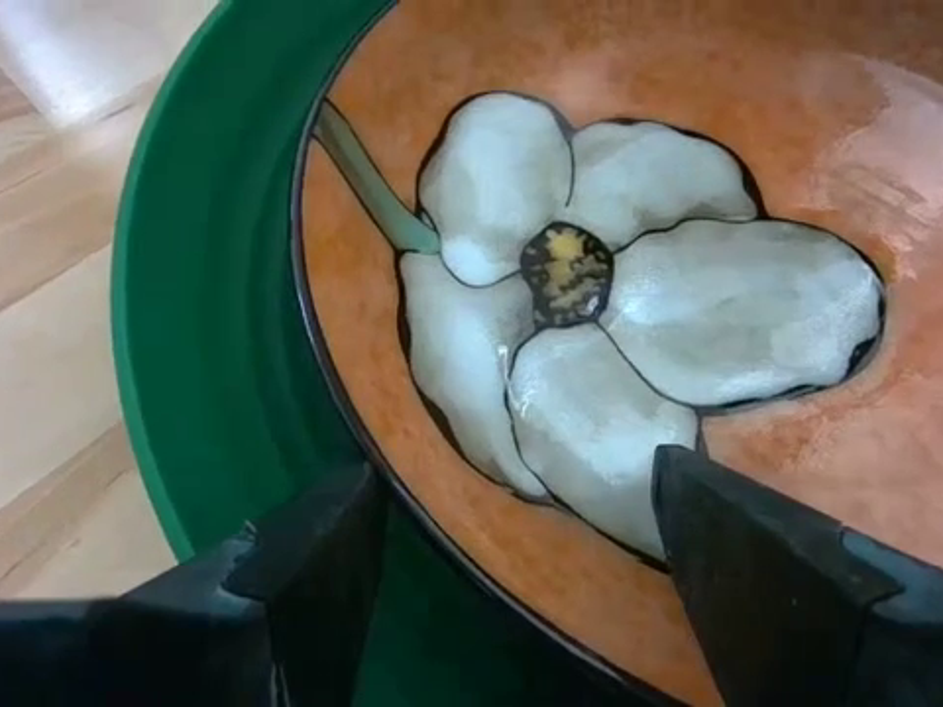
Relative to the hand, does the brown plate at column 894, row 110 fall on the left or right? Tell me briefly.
Right, judging by the image.

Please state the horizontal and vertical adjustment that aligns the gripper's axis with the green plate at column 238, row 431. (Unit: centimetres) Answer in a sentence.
Shift it 4.9 cm to the left and 0.6 cm up.

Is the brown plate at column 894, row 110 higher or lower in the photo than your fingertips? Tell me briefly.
The brown plate at column 894, row 110 is higher in the photo.

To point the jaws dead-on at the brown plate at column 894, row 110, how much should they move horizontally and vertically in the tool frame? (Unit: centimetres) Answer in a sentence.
To line the gripper up with the brown plate at column 894, row 110 in its own frame, it should move 9.7 cm to the right and 6.0 cm up.

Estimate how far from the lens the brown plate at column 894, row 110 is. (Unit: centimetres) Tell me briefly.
Somewhere near 15.8 cm.

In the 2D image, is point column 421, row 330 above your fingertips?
Yes.

